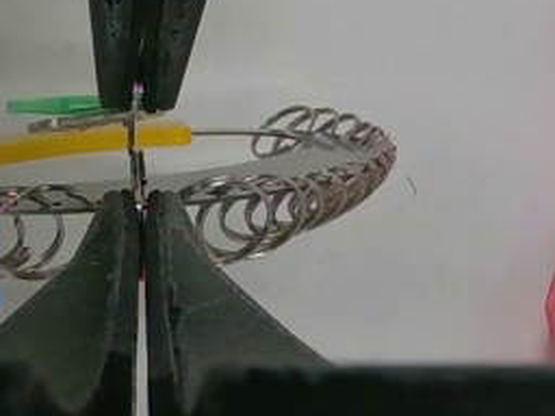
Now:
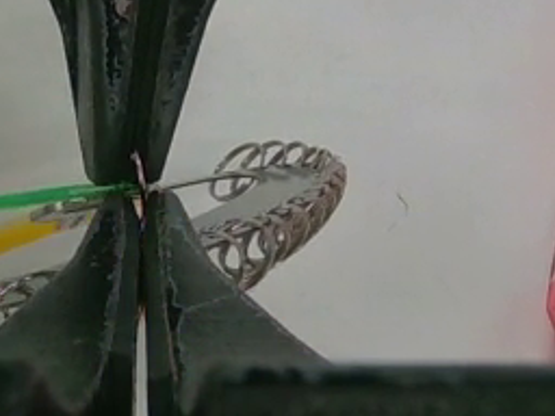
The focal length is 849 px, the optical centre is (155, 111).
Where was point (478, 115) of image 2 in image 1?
[504, 99]
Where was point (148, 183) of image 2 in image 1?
moved
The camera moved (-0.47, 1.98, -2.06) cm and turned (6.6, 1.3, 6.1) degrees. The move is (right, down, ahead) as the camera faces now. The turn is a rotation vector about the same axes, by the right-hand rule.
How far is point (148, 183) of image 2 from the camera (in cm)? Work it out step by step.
Match in image 1: it moved, so can't triangulate
Depth ≈ 14.6 cm
